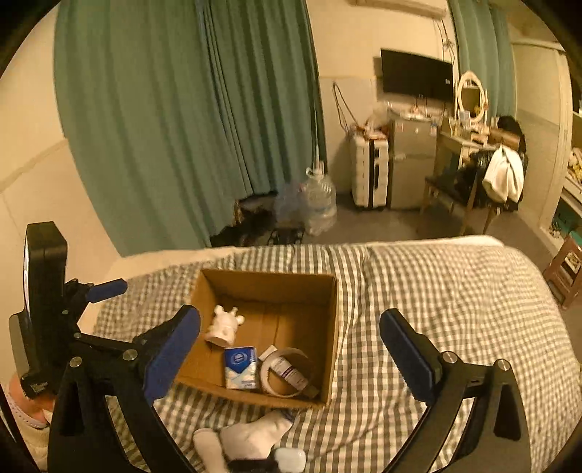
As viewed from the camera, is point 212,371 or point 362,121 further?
point 362,121

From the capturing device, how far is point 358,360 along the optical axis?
1.022ft

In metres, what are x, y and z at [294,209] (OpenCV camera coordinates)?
(0.041, -0.275, 1.811)

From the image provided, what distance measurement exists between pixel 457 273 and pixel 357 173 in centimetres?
139.3

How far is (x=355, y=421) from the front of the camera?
23.9 cm

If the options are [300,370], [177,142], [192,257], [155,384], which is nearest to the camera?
[155,384]

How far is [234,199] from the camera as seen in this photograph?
204.5 cm

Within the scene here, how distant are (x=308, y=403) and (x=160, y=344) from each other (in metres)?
0.240

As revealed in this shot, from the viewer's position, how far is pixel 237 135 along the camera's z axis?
1.842 meters

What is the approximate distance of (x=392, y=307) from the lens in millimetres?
358

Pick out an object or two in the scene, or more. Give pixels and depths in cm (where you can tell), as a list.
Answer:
- suitcase (369, 175): 160.7 cm
- open cardboard box (331, 309)
- blue tissue pack (239, 368): 30.8 cm
- checked duvet (454, 309): 32.4 cm
- small fridge (411, 164): 149.8 cm
- chair (447, 187): 117.7 cm

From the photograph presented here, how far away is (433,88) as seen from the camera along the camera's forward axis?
1.313 metres

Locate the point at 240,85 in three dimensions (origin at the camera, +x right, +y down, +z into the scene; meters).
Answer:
(-0.415, -1.332, 1.524)

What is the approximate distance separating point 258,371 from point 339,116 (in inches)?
77.23

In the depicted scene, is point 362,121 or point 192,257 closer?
point 192,257

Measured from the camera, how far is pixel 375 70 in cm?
136.9

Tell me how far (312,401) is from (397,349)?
23.1 centimetres

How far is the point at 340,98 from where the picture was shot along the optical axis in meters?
1.594
